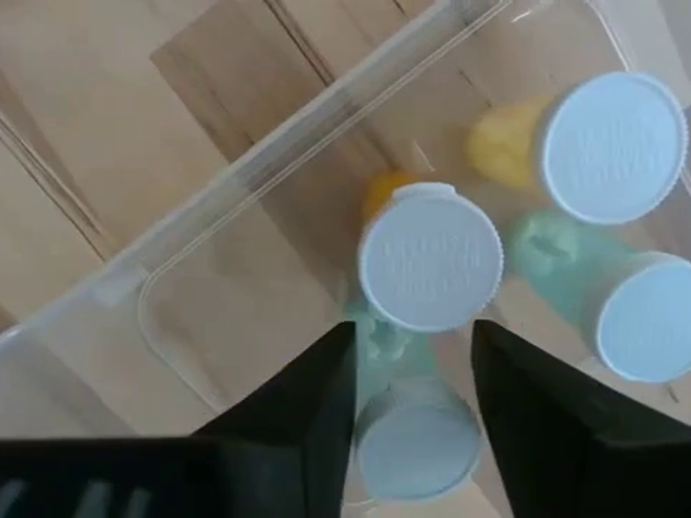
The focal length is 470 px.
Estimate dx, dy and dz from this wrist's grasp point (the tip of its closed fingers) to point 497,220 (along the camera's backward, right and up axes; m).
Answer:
(-0.042, 0.032, 0.031)

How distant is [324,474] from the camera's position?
0.07m

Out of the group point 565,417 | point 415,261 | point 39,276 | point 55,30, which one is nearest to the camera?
point 565,417

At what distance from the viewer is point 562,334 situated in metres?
0.16

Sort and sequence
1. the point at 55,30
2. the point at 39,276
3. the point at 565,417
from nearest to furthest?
1. the point at 565,417
2. the point at 55,30
3. the point at 39,276

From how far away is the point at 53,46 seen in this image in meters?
0.13

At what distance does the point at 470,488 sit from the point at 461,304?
0.432 feet

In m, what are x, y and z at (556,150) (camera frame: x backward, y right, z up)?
(-0.079, 0.037, 0.019)

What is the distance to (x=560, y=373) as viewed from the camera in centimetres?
7.4

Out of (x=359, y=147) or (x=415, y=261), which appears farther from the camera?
(x=359, y=147)

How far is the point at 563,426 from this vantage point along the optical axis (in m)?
0.06

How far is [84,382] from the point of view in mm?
166

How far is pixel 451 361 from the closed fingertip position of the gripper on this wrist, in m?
0.06

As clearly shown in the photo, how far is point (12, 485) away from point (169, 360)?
0.13 meters

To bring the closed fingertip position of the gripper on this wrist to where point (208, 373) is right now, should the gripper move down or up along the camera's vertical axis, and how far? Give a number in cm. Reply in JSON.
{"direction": "down", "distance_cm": 2.2}

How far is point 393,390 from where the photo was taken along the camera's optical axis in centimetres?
9.6

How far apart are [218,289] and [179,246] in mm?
19

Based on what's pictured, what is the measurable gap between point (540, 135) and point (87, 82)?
0.13 metres

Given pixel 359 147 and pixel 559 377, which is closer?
pixel 559 377

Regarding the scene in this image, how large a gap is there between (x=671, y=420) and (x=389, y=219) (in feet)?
0.17

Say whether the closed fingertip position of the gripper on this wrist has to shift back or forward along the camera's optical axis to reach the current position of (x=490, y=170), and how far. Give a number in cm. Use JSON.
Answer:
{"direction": "forward", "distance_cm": 2.6}

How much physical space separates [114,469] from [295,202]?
0.12m

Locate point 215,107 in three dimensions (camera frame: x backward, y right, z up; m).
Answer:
(-0.139, -0.038, 0.045)

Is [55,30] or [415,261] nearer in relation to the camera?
[415,261]

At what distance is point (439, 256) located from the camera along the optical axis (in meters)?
0.08

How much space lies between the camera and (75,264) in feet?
0.50

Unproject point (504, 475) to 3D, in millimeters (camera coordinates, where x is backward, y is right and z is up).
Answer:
(-84, 30, -40)
